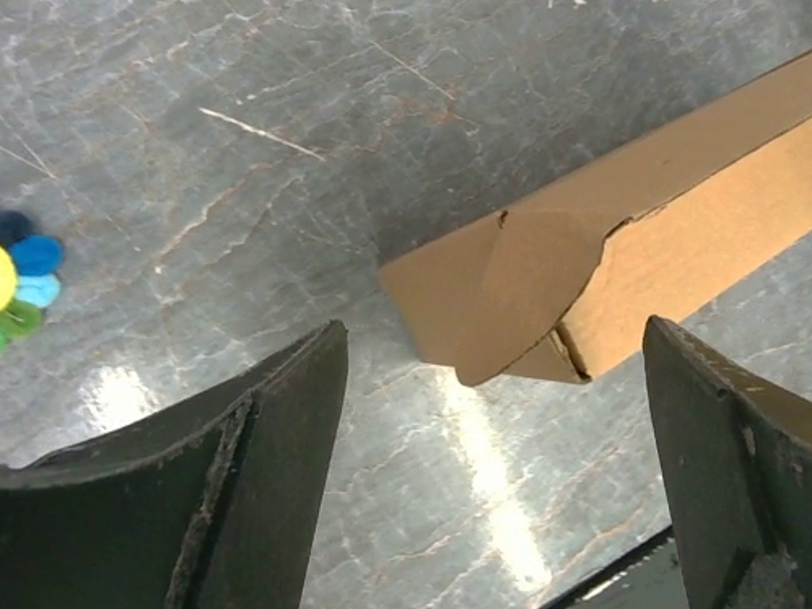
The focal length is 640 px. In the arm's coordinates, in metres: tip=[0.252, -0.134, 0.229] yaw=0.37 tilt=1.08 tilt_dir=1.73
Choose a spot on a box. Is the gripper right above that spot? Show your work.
Box: pixel (545, 290)
Where the gripper would land: (352, 347)
Error right in the image: about 0.020 m
Error up in the image: about 0.012 m
Image right, in the arm's axes = (cos(yaw), sin(yaw)) = (cos(0.37), sin(0.37)) = (0.932, 0.362)
Image up, in the arm's axes = (-sin(yaw), cos(yaw)) = (-0.362, 0.932)
Move = error right * image right + error up * image up = 0.020 * (0.932, 0.362) + 0.012 * (-0.362, 0.932) = (0.014, 0.018) m
Goal = tip + move = (0.252, -0.134) + (0.014, 0.018) = (0.266, -0.116) m
Length of the move = sqrt(0.014^2 + 0.018^2) = 0.023 m
Lined up (within 0.02 m)? 0.023 >= 0.02, so no
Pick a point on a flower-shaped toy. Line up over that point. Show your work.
Flower-shaped toy: pixel (13, 258)
Where the gripper would land: (352, 347)
Error right in the image: about -0.157 m
Error up in the image: about 0.038 m
Image right, in the arm's axes = (cos(yaw), sin(yaw)) = (cos(0.37), sin(0.37)) = (0.932, 0.362)
Image up, in the arm's axes = (-sin(yaw), cos(yaw)) = (-0.362, 0.932)
Move = error right * image right + error up * image up = -0.157 * (0.932, 0.362) + 0.038 * (-0.362, 0.932) = (-0.160, -0.021) m
Goal = tip + move = (0.252, -0.134) + (-0.160, -0.021) = (0.092, -0.155) m
Length of the move = sqrt((-0.160)^2 + (-0.021)^2) = 0.161 m
Lined up before the move (within 0.02 m)? 0.161 >= 0.02, so no
